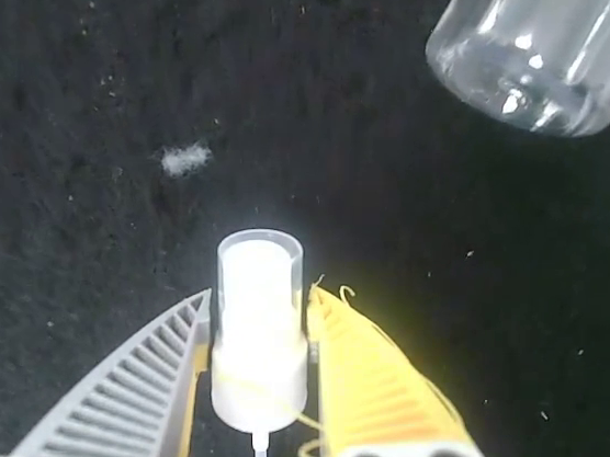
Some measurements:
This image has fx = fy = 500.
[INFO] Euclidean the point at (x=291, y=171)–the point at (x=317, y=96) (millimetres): 21
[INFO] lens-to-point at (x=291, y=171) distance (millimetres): 139
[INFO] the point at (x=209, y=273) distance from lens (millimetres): 139
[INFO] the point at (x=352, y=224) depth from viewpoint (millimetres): 142
